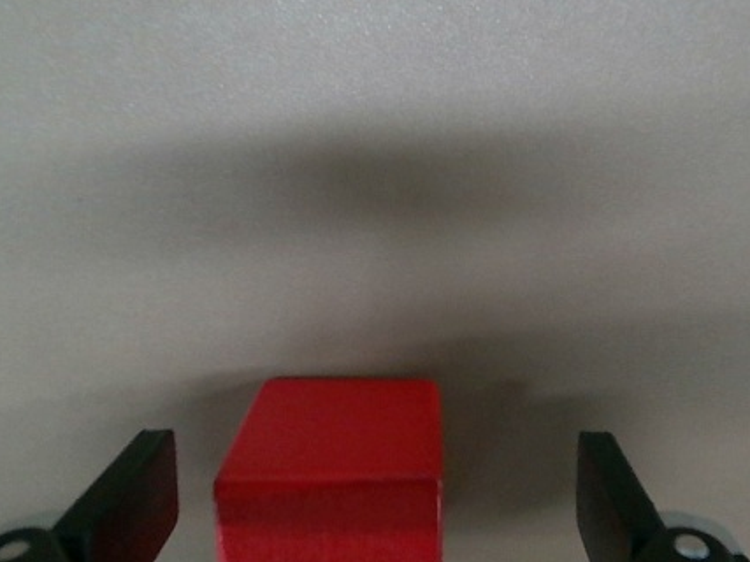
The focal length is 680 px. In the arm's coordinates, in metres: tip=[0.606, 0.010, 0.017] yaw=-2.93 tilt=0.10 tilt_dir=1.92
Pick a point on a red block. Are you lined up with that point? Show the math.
Red block: at (329, 490)
Going straight down, the gripper lands at: (379, 447)
Gap right in the picture ≈ -0.010 m
Gap up in the picture ≈ 0.002 m
Picture right, in the arm's axes = (cos(yaw), sin(yaw)) = (cos(-2.93), sin(-2.93)) = (-0.978, -0.210)
Picture up, in the arm's axes = (-sin(yaw), cos(yaw)) = (0.210, -0.978)
Move = gap right * picture right + gap up * picture up = -0.010 * (-0.978, -0.210) + 0.002 * (0.210, -0.978) = (0.010, 0.000) m
New position = tip + move = (0.606, 0.010) + (0.010, 0.000) = (0.616, 0.010) m
Length of the move = sqrt(0.010^2 + 0.000^2) = 0.010 m
Lined up (within 0.02 m)? 0.010 < 0.02, so yes
